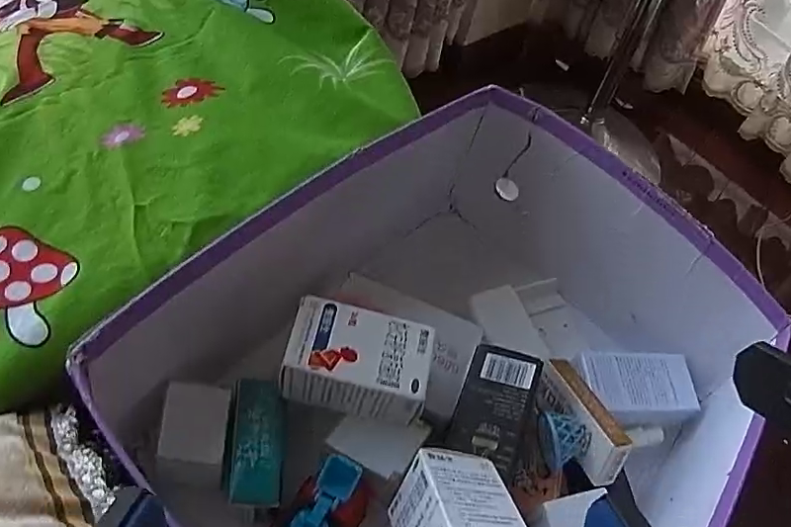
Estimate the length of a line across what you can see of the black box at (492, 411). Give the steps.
True size ≈ 3.9 cm
Opposite edges: (458, 401), (529, 422)
Apparent size = √((529 − 458)² + (422 − 401)²) = 74 px
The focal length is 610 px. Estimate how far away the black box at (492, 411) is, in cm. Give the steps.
Distance from the camera = focal length × true size / apparent size = 610 × 3.9 / 74 = 32.1 cm
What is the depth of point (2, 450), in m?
0.18
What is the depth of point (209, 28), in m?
0.35
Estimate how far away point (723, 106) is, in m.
1.41
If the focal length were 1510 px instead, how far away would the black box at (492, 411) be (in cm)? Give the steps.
Distance from the camera = focal length × true size / apparent size = 1510 × 3.9 / 74 = 79.6 cm
